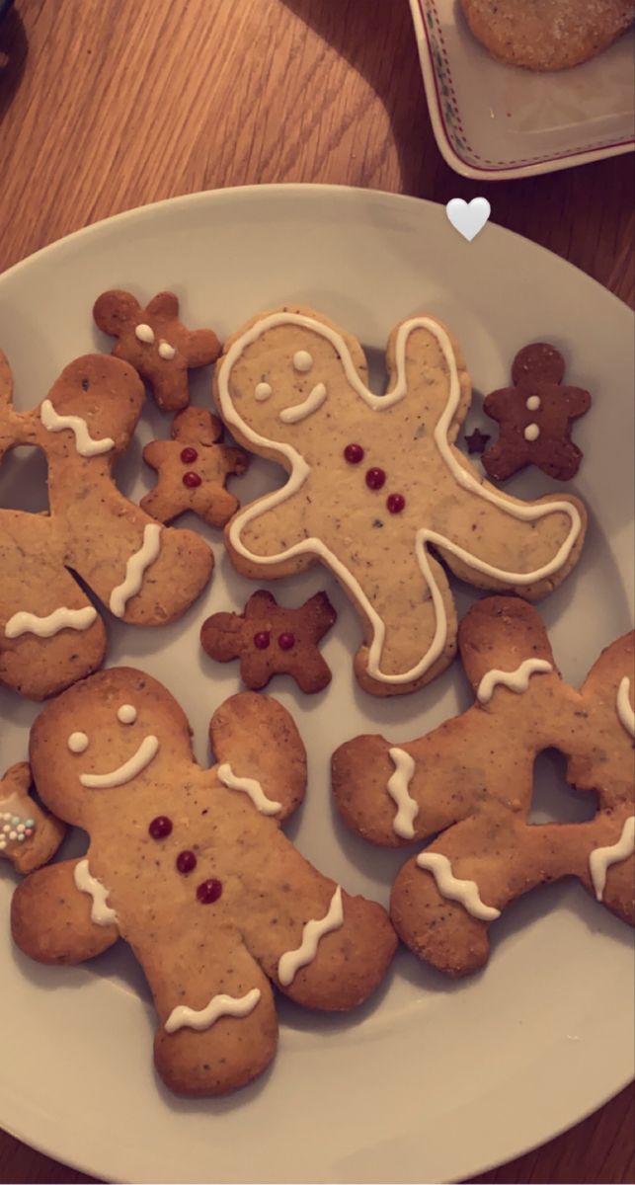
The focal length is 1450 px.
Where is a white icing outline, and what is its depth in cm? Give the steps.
Location: (423, 533)
Edges: (249, 331), (509, 583)
Size in pixels = sqrt((509 - 249)**2 + (583 - 331)**2) = 362 px
Actual size ~ 10.1 cm
Distance from the camera = focal length * actual size / size in pixels = 1450 * 10.1 / 362 = 40.5 cm
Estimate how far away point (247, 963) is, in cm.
39.1
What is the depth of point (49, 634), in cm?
40.2
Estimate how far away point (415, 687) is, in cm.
40.3
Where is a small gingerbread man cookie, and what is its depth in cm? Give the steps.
Location: (535, 417)
Edges: (529, 463), (545, 343)
Size in pixels = sqrt((545 - 529)**2 + (463 - 343)**2) = 121 px
Actual size ~ 3.4 cm
Distance from the camera = focal length * actual size / size in pixels = 1450 * 3.4 / 121 = 40.7 cm
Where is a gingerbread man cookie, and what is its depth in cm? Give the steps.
Location: (194, 875)
Edges: (83, 682), (275, 1045)
Size in pixels = sqrt((275 - 83)**2 + (1045 - 682)**2) = 411 px
Actual size ~ 11.1 cm
Distance from the camera = focal length * actual size / size in pixels = 1450 * 11.1 / 411 = 39.2 cm
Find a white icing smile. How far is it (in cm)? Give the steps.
Location: (124, 769)
Edges: (88, 788), (158, 747)
Size in pixels = sqrt((158 - 88)**2 + (788 - 747)**2) = 81 px
Actual size ~ 2.2 cm
Distance from the camera = focal length * actual size / size in pixels = 1450 * 2.2 / 81 = 39.4 cm
